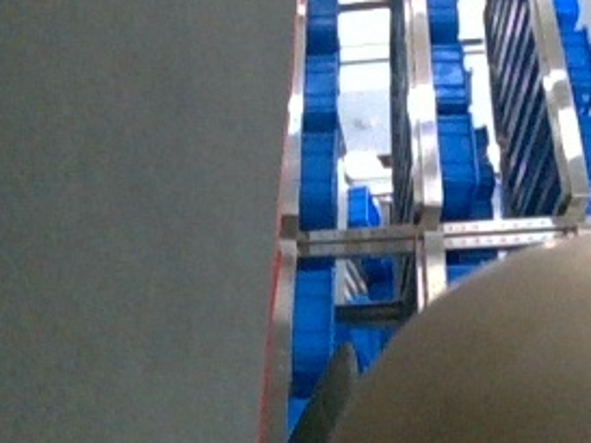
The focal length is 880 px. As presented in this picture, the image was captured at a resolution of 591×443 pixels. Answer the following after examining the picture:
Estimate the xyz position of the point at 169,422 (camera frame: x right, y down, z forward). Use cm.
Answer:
(-6.9, 11.1, 49.5)

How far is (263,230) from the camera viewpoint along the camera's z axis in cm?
78.1

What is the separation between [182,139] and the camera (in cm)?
54.6

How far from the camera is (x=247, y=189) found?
0.727m

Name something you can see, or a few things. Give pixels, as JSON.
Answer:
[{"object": "steel shelf", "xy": [421, 124]}]

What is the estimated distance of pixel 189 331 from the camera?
542mm

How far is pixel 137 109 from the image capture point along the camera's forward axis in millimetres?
470

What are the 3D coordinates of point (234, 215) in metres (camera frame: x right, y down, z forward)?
(-0.047, -0.006, 0.677)

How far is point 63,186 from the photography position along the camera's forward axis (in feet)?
1.215

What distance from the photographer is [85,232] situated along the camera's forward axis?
1.285 feet

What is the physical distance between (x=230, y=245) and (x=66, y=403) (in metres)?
0.301

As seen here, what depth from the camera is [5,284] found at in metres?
0.319

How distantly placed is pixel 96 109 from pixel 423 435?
35.4cm
